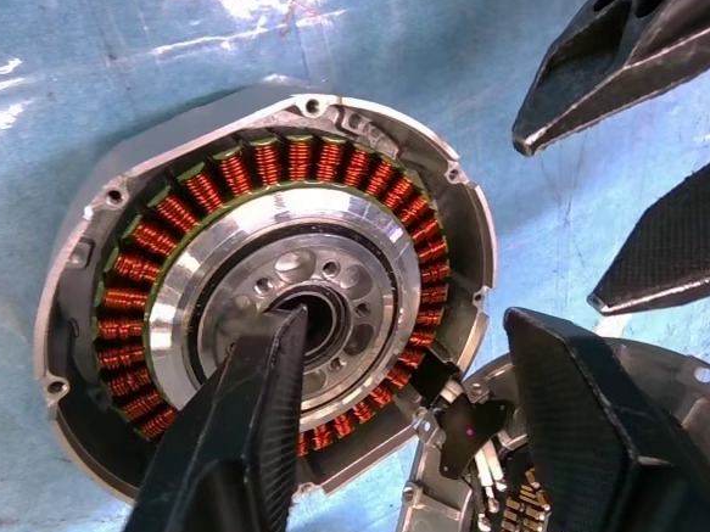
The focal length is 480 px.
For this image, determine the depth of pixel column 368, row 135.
3.9 inches
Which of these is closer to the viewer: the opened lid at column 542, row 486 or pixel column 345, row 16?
The opened lid at column 542, row 486
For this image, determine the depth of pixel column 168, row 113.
3.9 inches
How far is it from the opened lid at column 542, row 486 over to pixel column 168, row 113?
4.0 inches
